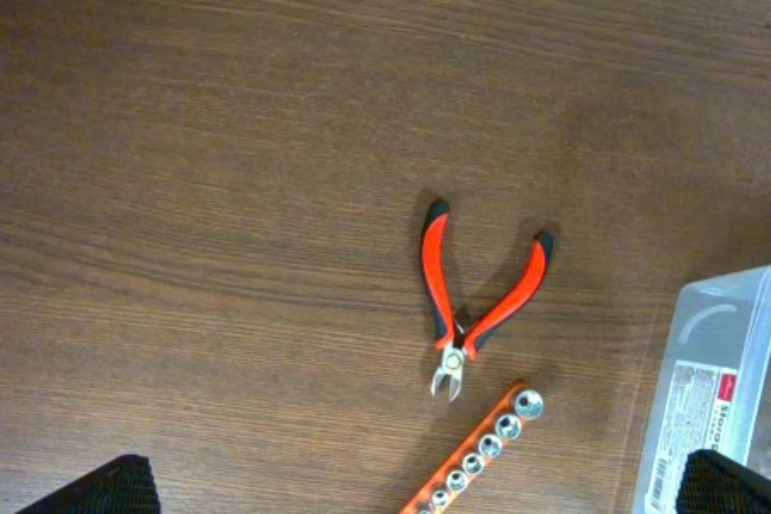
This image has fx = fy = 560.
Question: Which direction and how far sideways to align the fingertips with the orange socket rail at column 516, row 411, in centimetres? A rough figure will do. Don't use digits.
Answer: right five centimetres

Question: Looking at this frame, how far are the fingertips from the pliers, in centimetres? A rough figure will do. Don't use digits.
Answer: twenty-two centimetres

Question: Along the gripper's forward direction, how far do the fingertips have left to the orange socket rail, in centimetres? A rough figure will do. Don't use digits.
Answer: eighteen centimetres

